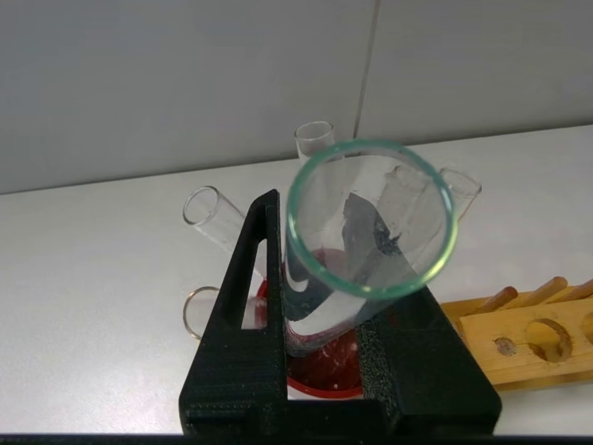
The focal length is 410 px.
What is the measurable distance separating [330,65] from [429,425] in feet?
0.919

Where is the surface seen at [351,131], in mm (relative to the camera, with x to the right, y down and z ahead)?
(49, -83, 370)

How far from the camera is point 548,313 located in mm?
219

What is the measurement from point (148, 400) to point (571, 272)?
0.332m

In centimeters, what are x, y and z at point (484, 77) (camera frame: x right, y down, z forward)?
(15.3, -11.8, 33.6)

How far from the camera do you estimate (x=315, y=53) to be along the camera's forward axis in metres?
0.293

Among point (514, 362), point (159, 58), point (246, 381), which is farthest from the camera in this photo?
point (159, 58)

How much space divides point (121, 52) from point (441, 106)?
0.860ft

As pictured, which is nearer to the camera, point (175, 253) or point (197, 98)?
point (197, 98)

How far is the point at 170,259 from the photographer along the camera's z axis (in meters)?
0.335

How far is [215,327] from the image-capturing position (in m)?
0.081

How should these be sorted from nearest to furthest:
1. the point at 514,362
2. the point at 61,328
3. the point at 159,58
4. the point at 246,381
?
the point at 246,381
the point at 514,362
the point at 159,58
the point at 61,328

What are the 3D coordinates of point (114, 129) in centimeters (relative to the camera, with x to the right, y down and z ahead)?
(-15.0, -7.6, 32.5)

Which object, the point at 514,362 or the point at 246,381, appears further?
the point at 514,362

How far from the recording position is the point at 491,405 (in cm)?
6.9

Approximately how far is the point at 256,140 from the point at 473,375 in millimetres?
312

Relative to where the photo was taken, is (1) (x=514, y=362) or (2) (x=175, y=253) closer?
(1) (x=514, y=362)

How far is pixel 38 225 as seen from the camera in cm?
35.4

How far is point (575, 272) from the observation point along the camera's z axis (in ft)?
1.062

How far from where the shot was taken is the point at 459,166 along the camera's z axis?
0.375 metres

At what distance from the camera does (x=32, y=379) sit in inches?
11.38

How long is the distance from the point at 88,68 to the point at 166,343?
0.206m

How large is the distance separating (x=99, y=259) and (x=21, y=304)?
6.9 centimetres
